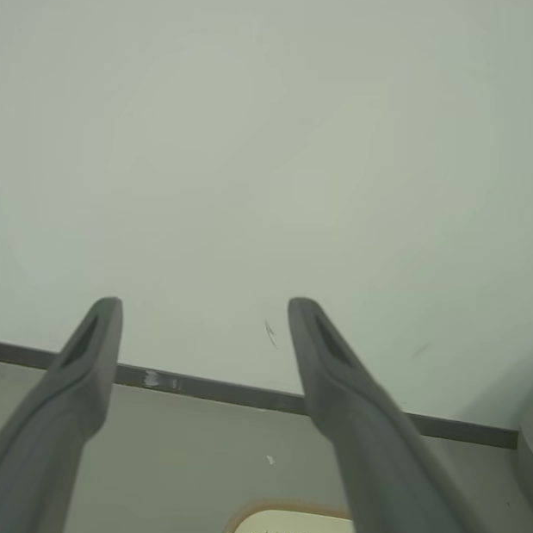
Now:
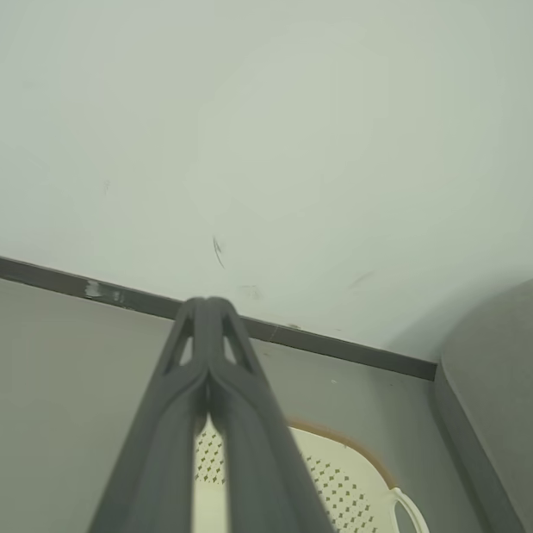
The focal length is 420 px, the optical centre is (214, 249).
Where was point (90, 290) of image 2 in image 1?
[149, 380]
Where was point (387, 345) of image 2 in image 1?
[459, 415]
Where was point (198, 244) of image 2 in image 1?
[250, 328]
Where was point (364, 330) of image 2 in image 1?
[432, 401]
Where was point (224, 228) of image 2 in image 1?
[274, 311]
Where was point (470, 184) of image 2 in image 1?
[521, 246]
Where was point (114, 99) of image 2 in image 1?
[160, 205]
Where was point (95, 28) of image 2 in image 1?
[138, 147]
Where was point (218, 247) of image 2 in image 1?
[270, 330]
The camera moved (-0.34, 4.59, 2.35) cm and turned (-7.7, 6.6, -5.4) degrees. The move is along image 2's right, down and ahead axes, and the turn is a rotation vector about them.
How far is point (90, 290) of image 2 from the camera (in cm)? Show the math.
In image 1: (149, 380)
Lens distortion: small
Without the rotation = (149, 380) rotated by (7.7, -6.6, 5.4) degrees = (92, 314)
Disparity in y = 314 - 290 = 24 px
Pixels from centre = 314 - 249 = 65 px
Depth = (focal length * move down - pixels from centre * move ahead) / disparity = (420 * 4.59 - 65 * 2.35) / 24 = (1927.8 - 152.75) / 24 = 1775.05 / 24 = 74.0 cm
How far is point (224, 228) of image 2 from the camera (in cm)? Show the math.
In image 1: (274, 311)
Lens distortion: small
Without the rotation = (274, 311) rotated by (7.7, -6.6, 5.4) degrees = (221, 257)
Disparity in y = 257 - 228 = 29 px
Pixels from centre = 257 - 249 = 8 px
Depth = (focal length * move down - pixels from centre * move ahead) / disparity = (420 * 4.59 - 8 * 2.35) / 29 = (1927.8 - 18.8) / 29 = 1909 / 29 = 65.8 cm
